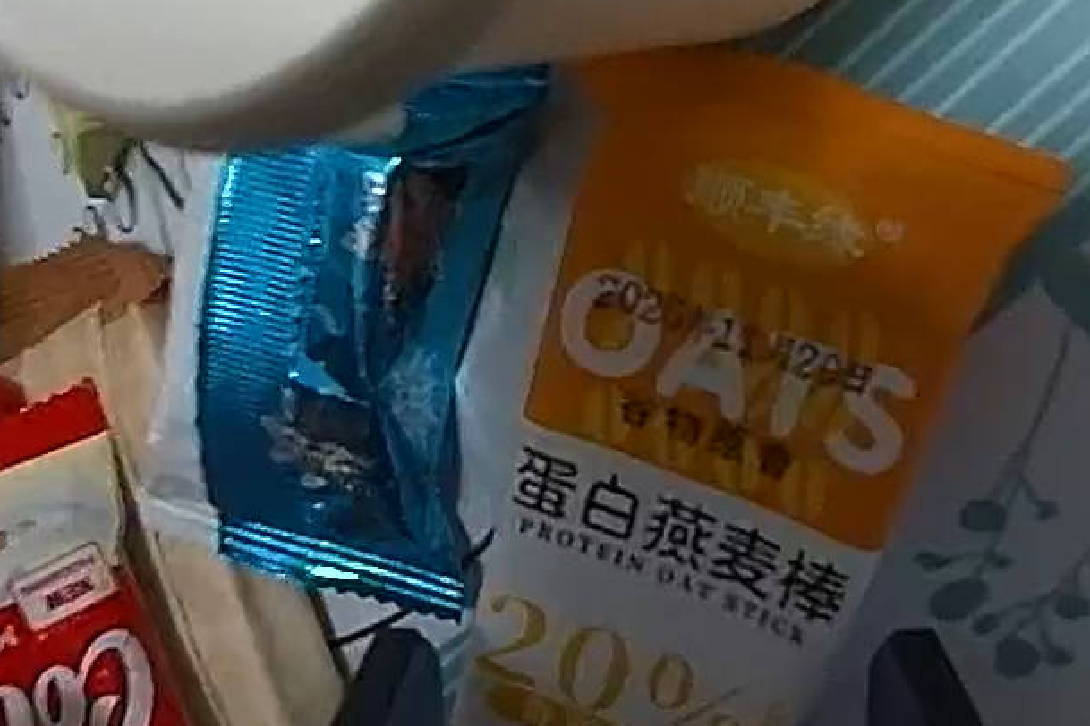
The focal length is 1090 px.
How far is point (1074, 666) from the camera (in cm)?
13.4
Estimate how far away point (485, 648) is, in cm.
15.4
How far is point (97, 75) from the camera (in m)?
0.07
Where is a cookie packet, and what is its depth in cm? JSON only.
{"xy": [754, 256], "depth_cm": 12.9}
